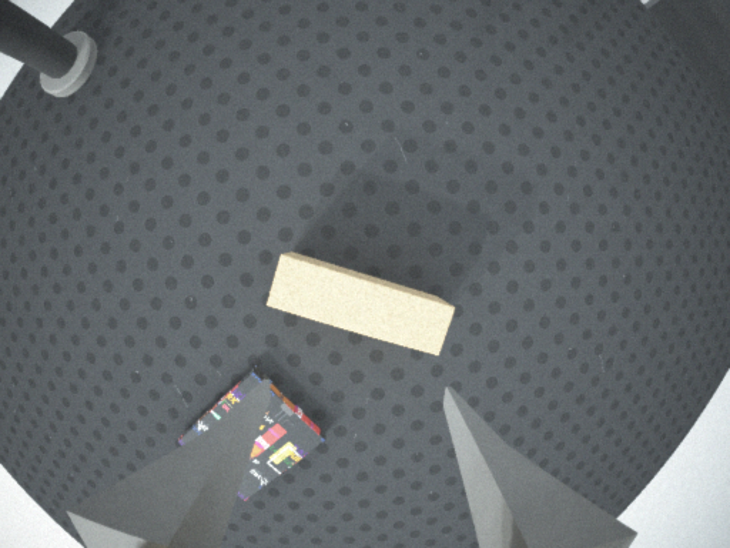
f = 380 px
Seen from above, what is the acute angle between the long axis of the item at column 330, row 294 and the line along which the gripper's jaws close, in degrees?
15
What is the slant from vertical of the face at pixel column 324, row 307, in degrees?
90
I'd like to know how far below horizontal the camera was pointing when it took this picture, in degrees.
84
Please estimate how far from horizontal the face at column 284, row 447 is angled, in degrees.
0
